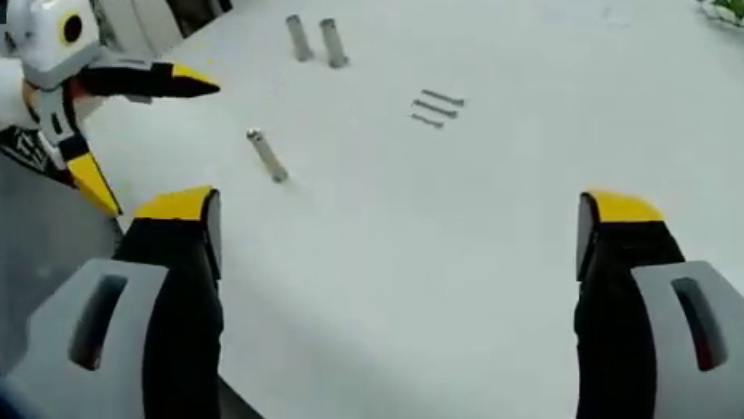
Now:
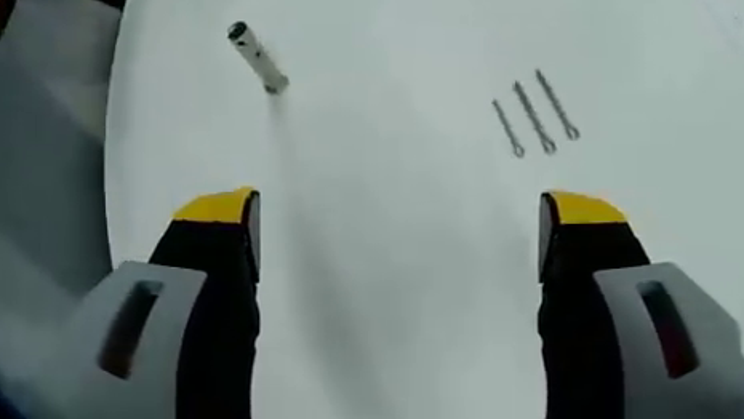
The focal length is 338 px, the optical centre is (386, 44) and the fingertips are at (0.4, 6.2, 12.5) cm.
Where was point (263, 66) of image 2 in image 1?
[270, 159]
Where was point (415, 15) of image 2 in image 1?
[337, 103]
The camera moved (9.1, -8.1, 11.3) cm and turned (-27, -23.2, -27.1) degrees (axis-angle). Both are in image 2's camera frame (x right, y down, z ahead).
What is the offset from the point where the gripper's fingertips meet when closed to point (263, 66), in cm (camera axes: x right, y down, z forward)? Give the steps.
Match in image 1: (270, 159)
Lens distortion: small
Without the rotation = (270, 159) rotated by (27, 23.2, 27.1) degrees = (410, -32)
Shift in x = 410 - 263 = 147 px
Pixels from centre = 410 - 386 = 24 px
Depth = (focal length · move right - pixels from centre · move ahead) / shift = (338 · 9.1 - 24 · 11.3) / 147 = (3075.8 - 271.2) / 147 = 2804.6 / 147 = 19.1 cm
Right of the camera ≈ -7.3 cm
Down from the camera ≈ 1.3 cm
Offset = (right, down, depth) - fingertips = (-7.3, 1.3, 19.1) - (0.4, 6.2, 12.5) = (-7.7, -4.9, 6.6) cm
Between the fingers? no
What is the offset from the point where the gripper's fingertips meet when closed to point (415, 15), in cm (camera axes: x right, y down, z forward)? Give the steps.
Match in image 1: (337, 103)
Lens distortion: small
Without the rotation = (337, 103) rotated by (27, 23.2, 27.1) degrees = (491, -53)
Shift in x = 491 - 415 = 76 px
Pixels from centre = 491 - 386 = 105 px
Depth = (focal length · move right - pixels from centre · move ahead) / shift = (338 · 9.1 - 105 · 11.3) / 76 = (3075.8 - 1186.5) / 76 = 1889.3 / 76 = 24.9 cm
Right of the camera = (x - centre x) · depth / focal length = (415 - 386) · 24.9 / 338 = 2.1 cm
Down from the camera = (y - centre y) · depth / focal length = (15 - 44) · 24.9 / 338 = -2.1 cm
Offset = (right, down, depth) - fingertips = (2.1, -2.1, 24.9) - (0.4, 6.2, 12.5) = (1.7, -8.3, 12.4) cm
Between the fingers? no
